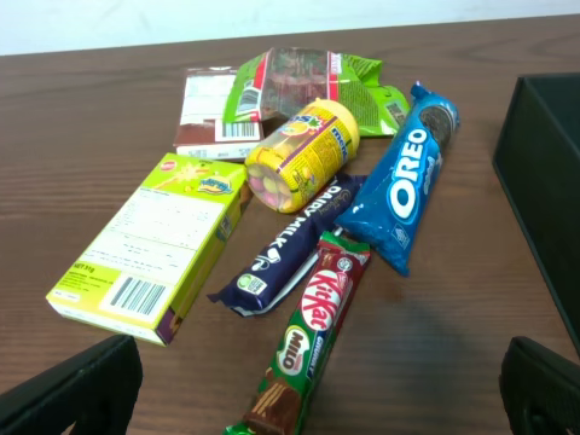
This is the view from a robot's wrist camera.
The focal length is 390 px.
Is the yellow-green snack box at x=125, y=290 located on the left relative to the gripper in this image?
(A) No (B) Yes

B

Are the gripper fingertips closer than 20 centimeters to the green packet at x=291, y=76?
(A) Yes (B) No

B

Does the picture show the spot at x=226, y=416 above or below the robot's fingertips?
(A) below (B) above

A

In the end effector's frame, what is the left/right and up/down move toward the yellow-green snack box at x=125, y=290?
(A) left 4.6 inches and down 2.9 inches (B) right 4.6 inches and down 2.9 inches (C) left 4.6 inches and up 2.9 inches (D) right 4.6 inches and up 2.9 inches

A

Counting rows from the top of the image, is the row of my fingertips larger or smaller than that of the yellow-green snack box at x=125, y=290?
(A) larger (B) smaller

A

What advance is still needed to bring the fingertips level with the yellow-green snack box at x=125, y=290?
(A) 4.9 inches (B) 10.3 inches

A

